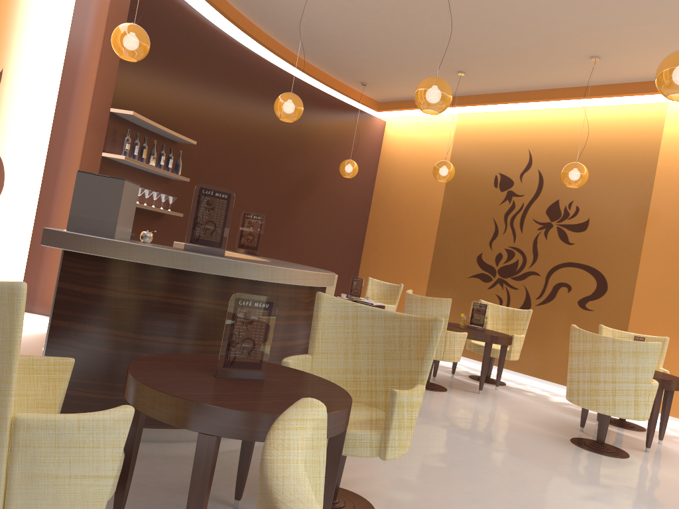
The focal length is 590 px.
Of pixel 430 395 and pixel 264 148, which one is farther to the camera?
pixel 264 148

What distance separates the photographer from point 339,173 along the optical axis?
389 inches

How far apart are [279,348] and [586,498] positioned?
2.17 m

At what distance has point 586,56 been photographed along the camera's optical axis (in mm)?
6725

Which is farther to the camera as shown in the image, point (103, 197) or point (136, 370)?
point (103, 197)

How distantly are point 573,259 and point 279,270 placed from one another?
5521 mm

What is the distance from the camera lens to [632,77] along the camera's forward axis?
7098 mm

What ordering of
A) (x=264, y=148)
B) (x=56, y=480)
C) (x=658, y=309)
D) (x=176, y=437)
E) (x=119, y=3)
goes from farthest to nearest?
(x=264, y=148) → (x=658, y=309) → (x=119, y=3) → (x=176, y=437) → (x=56, y=480)

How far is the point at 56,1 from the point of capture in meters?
5.87

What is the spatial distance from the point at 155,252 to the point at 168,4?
4.30 m

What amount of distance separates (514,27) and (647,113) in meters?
2.43

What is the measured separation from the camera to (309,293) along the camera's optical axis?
13.3 ft

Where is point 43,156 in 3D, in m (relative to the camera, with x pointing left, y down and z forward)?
(3.08, -1.02, 6.13)

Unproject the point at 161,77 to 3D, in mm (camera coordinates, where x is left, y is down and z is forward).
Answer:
(1979, -1964, 6535)

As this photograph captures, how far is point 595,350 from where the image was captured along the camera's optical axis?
489cm

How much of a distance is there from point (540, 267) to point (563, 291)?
18.5 inches

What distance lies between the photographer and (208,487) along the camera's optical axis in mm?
1897

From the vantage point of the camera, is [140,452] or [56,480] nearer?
[56,480]

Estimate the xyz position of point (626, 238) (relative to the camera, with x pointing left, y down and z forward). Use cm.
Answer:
(-365, -21, 746)

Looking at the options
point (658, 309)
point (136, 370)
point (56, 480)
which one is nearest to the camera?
point (56, 480)

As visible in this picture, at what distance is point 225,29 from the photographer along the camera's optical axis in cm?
762

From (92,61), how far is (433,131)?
539cm

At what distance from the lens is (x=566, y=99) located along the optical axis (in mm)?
7856
